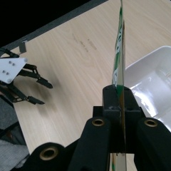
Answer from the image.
Prompt: Seen from the camera, which is farther off, the point at (152, 104) or the point at (132, 10)?
A) the point at (152, 104)
B) the point at (132, 10)
Response: B)

Prompt: Seen from the camera, which is farther off, the point at (85, 117) or the point at (64, 75)?
A) the point at (85, 117)
B) the point at (64, 75)
Response: B)

Prompt: Please report the distance between the lens and the point at (28, 143).
A) 73.5 cm
B) 40.1 cm
Response: B)

Prompt: Work out how far the point at (138, 90) is from the camera's viewpoint.
A) 39.4 cm
B) 80.9 cm
Response: A)

Prompt: Let me check the distance from the point at (85, 117) to the point at (64, 75).
A) 14.1 cm
B) 5.9 cm
C) 9.2 cm
D) 3.8 cm
Response: A)

Prompt: Is the separation between the point at (40, 117) and the camera under 21 cm?
A) Yes
B) No
Response: B)

